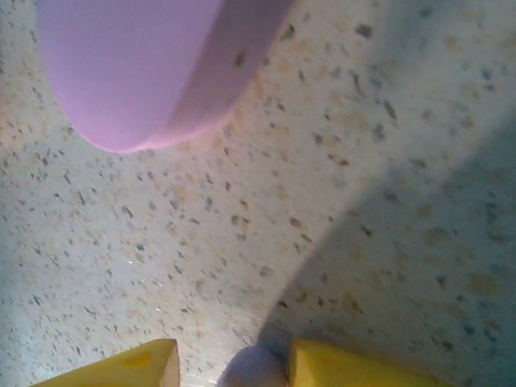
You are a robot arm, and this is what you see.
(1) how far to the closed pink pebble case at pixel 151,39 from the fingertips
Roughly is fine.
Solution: 7 centimetres
